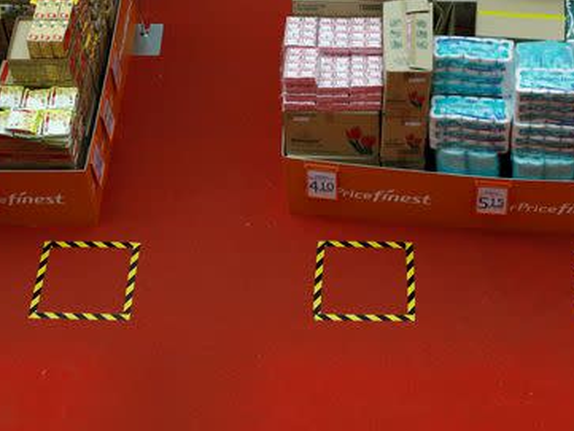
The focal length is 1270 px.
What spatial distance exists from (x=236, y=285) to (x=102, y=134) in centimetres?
195

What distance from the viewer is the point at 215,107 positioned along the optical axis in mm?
12508

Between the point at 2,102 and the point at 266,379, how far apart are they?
3299mm

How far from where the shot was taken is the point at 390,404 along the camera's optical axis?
10.2 metres

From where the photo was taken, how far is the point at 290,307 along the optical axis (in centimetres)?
1088

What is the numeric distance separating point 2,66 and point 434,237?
4.12 metres

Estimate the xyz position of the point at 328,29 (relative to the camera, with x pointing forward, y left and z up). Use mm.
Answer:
(10846, -354, 1594)

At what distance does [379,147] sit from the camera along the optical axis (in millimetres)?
10988

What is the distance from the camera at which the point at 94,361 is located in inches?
417

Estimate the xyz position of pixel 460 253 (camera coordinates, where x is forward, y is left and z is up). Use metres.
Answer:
(11.19, -1.53, -0.34)

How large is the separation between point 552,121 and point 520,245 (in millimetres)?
1280

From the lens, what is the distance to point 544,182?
10.7 meters

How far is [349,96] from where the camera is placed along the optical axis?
415 inches

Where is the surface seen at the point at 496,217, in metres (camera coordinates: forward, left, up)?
(11.18, -1.85, -0.01)

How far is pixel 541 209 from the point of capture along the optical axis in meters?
11.0

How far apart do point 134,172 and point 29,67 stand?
1584mm

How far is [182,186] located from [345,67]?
7.03 feet

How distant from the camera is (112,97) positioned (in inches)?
477
